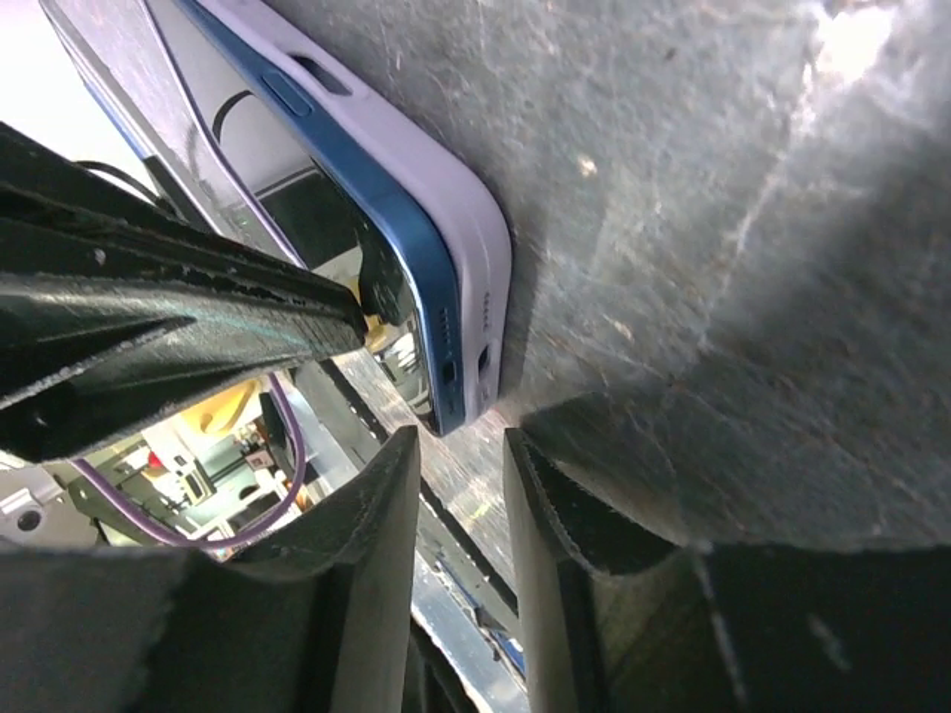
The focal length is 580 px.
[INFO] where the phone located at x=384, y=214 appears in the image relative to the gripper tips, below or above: above
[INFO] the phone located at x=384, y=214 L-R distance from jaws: 1.2 cm left
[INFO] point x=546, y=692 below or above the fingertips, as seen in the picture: below
